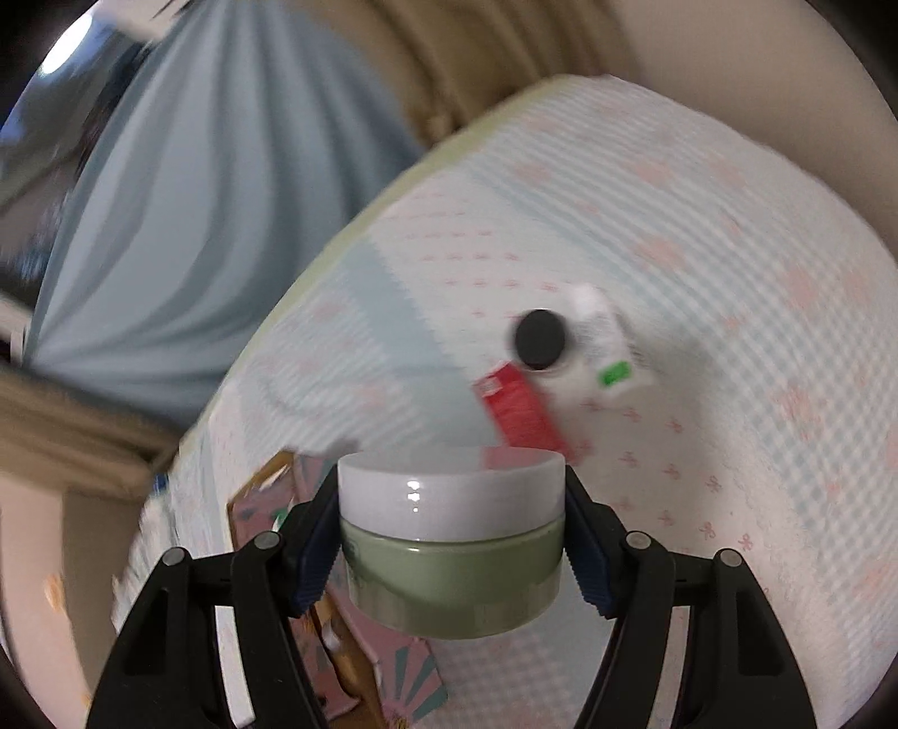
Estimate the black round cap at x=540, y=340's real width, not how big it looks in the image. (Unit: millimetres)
51
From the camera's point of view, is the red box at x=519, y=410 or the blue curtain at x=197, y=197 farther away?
blue curtain
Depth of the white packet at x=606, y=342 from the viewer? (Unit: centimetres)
25.1
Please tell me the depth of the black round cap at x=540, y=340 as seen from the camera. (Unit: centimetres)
28.4
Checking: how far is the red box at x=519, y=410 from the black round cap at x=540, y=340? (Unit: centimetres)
6.2
